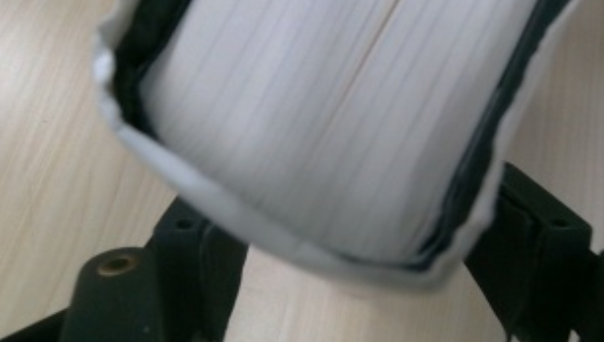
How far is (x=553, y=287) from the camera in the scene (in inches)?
2.76

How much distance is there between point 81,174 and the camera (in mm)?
277

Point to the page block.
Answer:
(338,87)

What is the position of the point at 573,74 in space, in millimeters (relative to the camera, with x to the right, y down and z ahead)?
(167, -60, 256)

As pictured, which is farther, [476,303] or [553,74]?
[553,74]

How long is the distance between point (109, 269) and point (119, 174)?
22.4 cm

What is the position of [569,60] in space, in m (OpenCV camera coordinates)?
(0.167, -0.069, 0.259)

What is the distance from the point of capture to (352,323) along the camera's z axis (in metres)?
0.231

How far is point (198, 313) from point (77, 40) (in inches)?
11.82

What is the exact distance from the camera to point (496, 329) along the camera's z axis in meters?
0.221

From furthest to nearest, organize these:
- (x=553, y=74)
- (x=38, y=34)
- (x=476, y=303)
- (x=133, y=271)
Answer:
(x=38, y=34) → (x=553, y=74) → (x=476, y=303) → (x=133, y=271)

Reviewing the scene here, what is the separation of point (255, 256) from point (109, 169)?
0.368ft

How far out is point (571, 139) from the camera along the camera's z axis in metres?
0.245

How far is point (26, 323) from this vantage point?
25.3cm

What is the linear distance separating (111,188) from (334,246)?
0.733ft

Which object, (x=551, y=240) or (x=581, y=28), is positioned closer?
(x=551, y=240)

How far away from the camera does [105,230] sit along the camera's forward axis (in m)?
0.264

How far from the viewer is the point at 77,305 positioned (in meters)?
0.061
